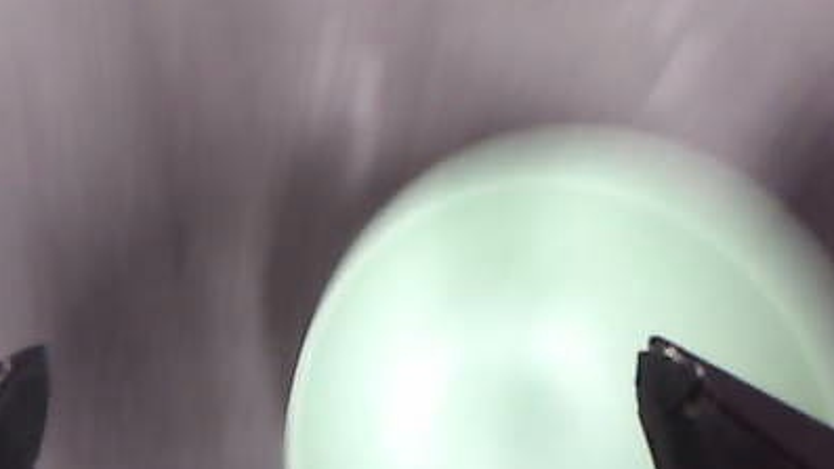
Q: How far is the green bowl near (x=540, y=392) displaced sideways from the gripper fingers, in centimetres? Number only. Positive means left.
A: -6.2
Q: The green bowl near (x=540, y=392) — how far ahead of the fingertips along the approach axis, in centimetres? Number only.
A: 14.6
